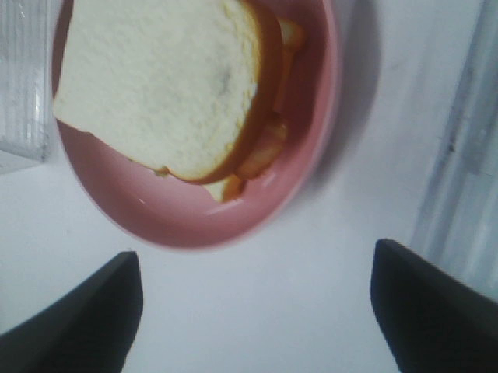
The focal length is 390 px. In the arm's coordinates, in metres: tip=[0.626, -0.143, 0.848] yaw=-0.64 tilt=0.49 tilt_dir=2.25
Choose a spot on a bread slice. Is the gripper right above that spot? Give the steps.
Bread slice: at (172, 81)
Going straight down, the gripper lands at: (335, 186)
Offset right in the picture ≈ -0.071 m
Offset up in the picture ≈ 0.055 m
Picture right, in the arm's axes = (cos(yaw), sin(yaw)) = (cos(-0.64), sin(-0.64)) = (0.802, -0.597)
Picture up, in the arm's axes = (-sin(yaw), cos(yaw)) = (0.597, 0.802)
Move = offset right × picture right + offset up × picture up = -0.071 × (0.802, -0.597) + 0.055 × (0.597, 0.802) = (-0.024, 0.086) m
Target = tip + move = (0.626, -0.143) + (-0.024, 0.086) = (0.602, -0.057) m
Length of the move = √((-0.024)² + 0.086²) = 0.089 m
Lined up (within 0.02 m)? 0.089 ≥ 0.02, so no
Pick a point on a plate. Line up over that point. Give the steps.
Plate: at (166, 211)
Going straight down, the gripper lands at: (335, 186)
Offset right in the picture ≈ -0.110 m
Offset up in the picture ≈ -0.030 m
Picture right, in the arm's axes = (cos(yaw), sin(yaw)) = (cos(-0.64), sin(-0.64)) = (0.802, -0.597)
Picture up, in the arm's axes = (-sin(yaw), cos(yaw)) = (0.597, 0.802)
Move = offset right × picture right + offset up × picture up = -0.110 × (0.802, -0.597) + (-0.030) × (0.597, 0.802) = (-0.106, 0.042) m
Target = tip + move = (0.626, -0.143) + (-0.106, 0.042) = (0.520, -0.101) m
Length of the move = √((-0.106)² + 0.042²) = 0.114 m
Lined up before the move (within 0.02 m)? 0.114 ≥ 0.02, so no
